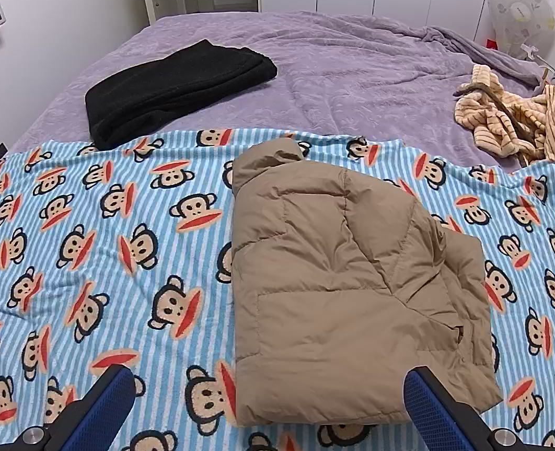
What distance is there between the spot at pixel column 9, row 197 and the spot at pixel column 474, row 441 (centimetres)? 77.1
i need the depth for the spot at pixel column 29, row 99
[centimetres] 113.8
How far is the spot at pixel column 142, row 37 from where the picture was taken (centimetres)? 109.1
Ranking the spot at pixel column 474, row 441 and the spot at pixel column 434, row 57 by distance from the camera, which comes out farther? spot at pixel column 434, row 57
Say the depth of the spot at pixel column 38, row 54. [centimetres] 111.6
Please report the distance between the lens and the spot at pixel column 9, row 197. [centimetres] 50.6
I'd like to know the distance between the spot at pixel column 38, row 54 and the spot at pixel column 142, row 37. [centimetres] 63.3
